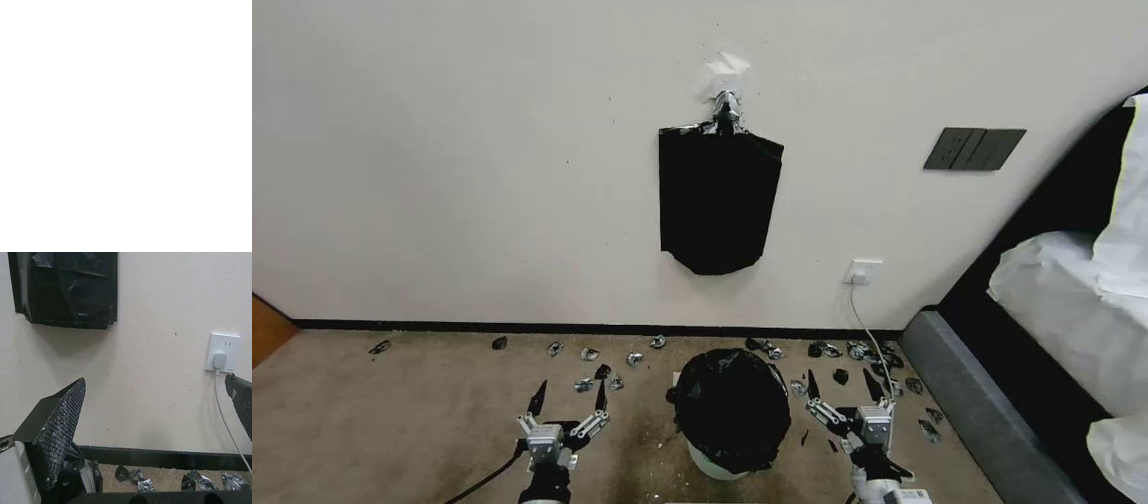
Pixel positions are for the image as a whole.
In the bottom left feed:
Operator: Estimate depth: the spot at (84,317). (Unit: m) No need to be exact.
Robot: 0.44
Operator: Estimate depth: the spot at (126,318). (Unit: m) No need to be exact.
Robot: 0.50
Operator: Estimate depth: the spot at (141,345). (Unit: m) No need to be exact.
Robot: 0.52
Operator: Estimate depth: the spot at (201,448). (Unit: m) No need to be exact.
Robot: 0.60
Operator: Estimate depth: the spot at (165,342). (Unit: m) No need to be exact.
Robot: 0.51
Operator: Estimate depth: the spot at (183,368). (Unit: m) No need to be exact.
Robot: 0.53
